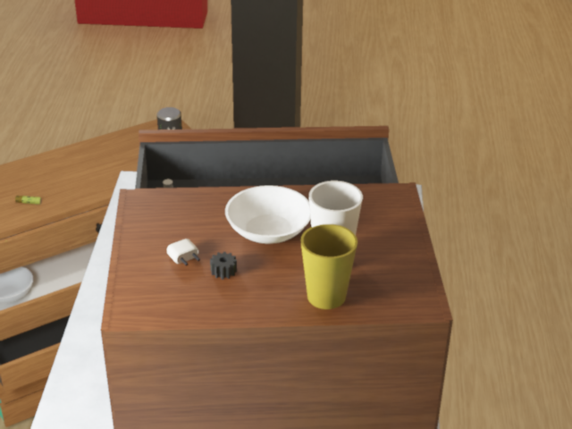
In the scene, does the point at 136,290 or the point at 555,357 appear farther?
the point at 555,357

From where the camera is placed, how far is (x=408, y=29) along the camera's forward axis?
15.320ft

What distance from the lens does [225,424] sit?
141.7 centimetres

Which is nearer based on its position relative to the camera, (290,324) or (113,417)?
(290,324)

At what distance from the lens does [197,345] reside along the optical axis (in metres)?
1.326

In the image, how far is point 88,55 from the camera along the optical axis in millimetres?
4433

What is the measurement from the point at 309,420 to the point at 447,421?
1424 mm

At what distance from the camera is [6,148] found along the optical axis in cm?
382.8

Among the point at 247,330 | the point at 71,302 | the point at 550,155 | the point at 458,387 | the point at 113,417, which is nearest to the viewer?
the point at 247,330

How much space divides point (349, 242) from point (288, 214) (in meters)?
0.191

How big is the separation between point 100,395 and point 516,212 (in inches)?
86.54

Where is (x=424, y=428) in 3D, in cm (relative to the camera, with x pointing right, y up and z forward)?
(19.5, -30.2, 144.3)

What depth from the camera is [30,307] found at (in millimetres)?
2514

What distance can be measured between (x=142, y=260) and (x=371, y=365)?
1.138ft

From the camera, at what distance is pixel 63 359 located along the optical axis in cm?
172.1

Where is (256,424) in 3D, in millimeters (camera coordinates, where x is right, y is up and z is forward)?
(-40, -291, 1420)

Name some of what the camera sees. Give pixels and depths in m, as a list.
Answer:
- gear [223, 264]: 1.383 m
- cup [328, 270]: 1.293 m

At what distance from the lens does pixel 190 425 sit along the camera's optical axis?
4.642 ft
